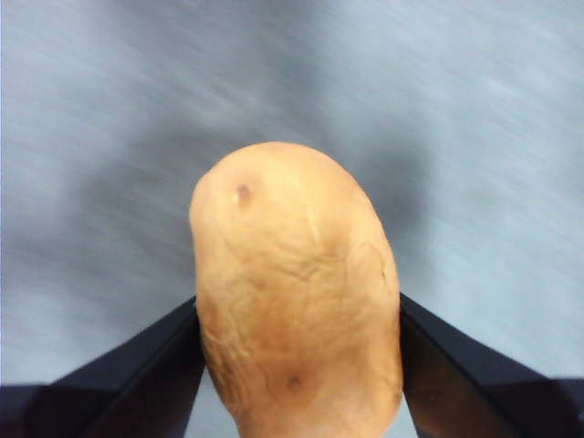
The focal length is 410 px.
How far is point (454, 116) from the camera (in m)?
0.170
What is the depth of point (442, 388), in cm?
9.3
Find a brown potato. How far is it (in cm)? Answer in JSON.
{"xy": [298, 287], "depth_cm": 9.1}
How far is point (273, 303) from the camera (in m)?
0.090
